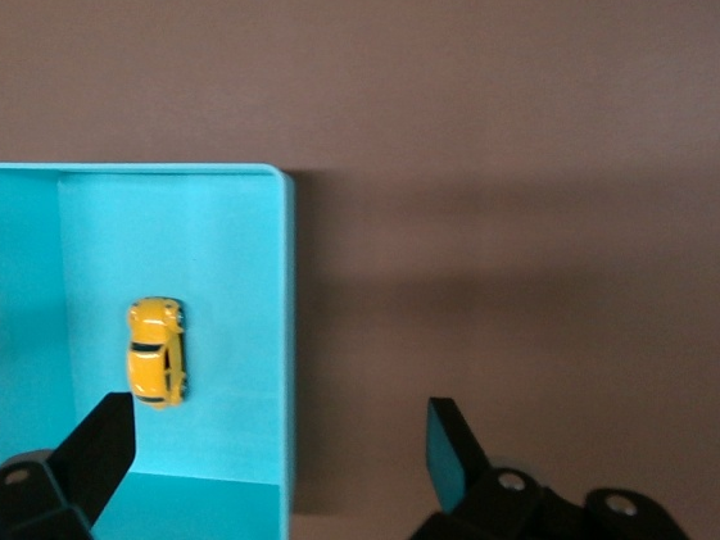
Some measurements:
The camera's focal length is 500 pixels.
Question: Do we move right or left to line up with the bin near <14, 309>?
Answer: Left

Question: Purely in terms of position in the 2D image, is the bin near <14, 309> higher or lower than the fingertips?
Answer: Higher

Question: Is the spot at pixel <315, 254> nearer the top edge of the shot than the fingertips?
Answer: Yes

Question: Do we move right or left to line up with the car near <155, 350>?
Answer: Left

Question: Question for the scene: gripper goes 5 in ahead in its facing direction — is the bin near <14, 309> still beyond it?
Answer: Yes

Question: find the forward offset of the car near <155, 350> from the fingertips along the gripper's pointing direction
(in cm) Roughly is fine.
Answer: 27 cm

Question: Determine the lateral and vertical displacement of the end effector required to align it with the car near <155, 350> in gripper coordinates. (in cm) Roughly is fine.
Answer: Left 13 cm; down 6 cm

